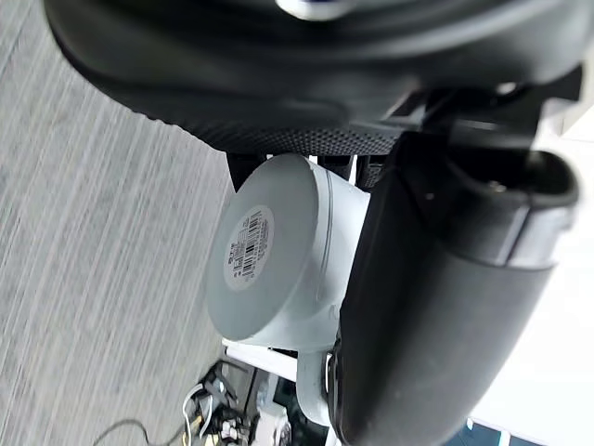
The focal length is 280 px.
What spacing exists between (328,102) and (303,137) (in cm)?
4.3

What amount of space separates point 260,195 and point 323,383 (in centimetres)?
6.9

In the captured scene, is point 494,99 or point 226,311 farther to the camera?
point 226,311

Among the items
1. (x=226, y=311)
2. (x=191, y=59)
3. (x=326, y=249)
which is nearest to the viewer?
(x=191, y=59)

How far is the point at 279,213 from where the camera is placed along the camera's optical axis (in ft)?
0.301

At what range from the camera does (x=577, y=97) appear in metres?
0.044

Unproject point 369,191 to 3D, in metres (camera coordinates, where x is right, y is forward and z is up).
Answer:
(0.028, 0.129, 0.021)

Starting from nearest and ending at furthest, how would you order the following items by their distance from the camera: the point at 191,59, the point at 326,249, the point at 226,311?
the point at 191,59 < the point at 326,249 < the point at 226,311

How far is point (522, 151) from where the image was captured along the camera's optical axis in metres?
0.045

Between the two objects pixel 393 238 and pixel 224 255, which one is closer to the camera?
pixel 393 238

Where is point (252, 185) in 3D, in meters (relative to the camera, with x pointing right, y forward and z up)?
(-0.023, 0.112, 0.021)

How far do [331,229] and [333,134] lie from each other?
2.7 centimetres

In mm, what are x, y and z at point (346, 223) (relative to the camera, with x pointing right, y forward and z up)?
(11, 83, 4)

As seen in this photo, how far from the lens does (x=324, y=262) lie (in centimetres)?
7.7

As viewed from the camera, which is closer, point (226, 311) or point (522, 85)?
point (522, 85)

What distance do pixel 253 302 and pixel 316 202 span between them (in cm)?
3.7

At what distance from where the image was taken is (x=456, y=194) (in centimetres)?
3.9

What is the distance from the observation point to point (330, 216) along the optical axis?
80mm

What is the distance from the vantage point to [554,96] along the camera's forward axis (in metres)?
0.043

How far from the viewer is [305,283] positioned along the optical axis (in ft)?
0.247

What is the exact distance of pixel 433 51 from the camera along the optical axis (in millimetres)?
38

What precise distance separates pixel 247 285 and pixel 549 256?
7.8 cm
